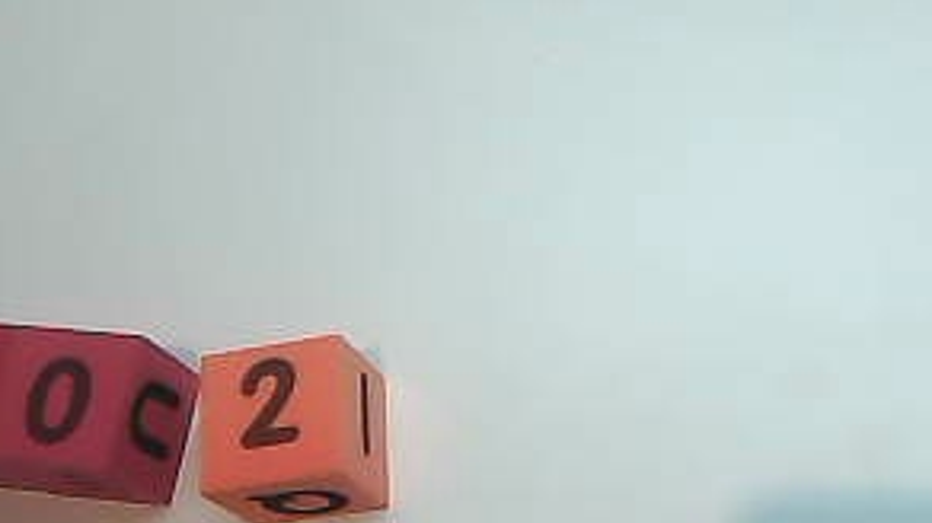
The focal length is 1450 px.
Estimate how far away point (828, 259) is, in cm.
53.6
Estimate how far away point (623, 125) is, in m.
0.574
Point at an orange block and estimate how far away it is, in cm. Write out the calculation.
Position in the image: (288, 412)
Endpoints: (206, 433), (385, 427)
Apparent size = sqrt((385 - 206)**2 + (433 - 427)**2) = 179 px
Real size ~ 6.2 cm
Depth = focal length * real size / apparent size = 1450 * 6.2 / 179 = 50.2 cm
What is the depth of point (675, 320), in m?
0.538
